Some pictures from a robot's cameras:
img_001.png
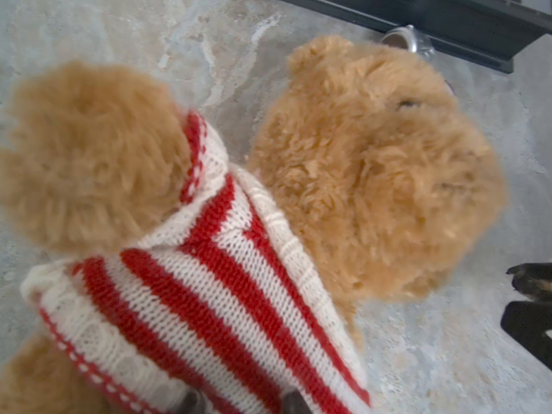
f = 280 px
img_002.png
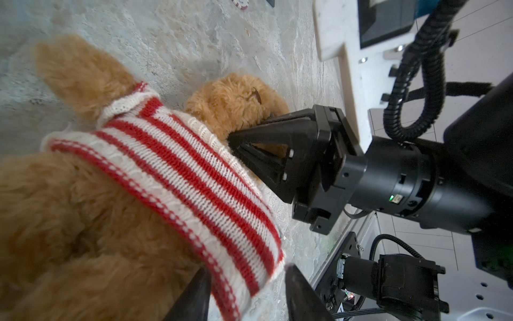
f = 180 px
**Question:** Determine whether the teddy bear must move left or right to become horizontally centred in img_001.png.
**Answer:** left

